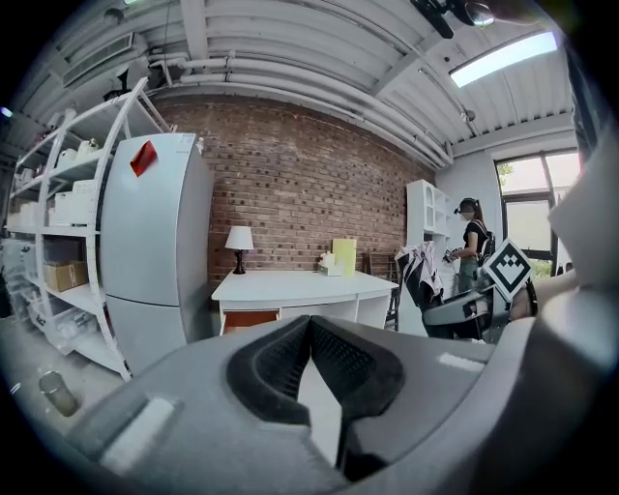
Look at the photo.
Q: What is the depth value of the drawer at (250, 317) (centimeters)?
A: 72.9 centimeters, roughly.
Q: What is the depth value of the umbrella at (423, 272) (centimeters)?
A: 21.3 centimeters, roughly.
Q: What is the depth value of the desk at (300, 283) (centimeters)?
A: 95.1 centimeters, roughly.
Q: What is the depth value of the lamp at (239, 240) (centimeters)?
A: 97.8 centimeters, roughly.
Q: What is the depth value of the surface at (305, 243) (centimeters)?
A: 134.7 centimeters, roughly.
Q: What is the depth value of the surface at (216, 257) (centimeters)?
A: 109.4 centimeters, roughly.
